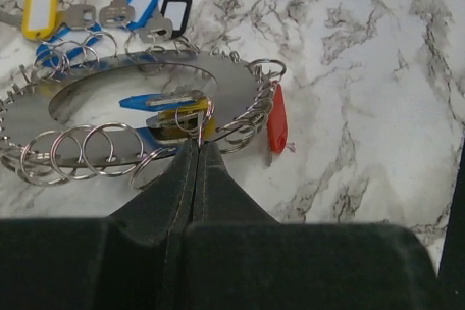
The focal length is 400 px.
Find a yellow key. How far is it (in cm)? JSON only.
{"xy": [40, 23], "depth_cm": 26.5}
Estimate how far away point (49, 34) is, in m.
0.263
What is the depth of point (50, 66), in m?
0.252
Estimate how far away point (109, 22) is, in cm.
28.6
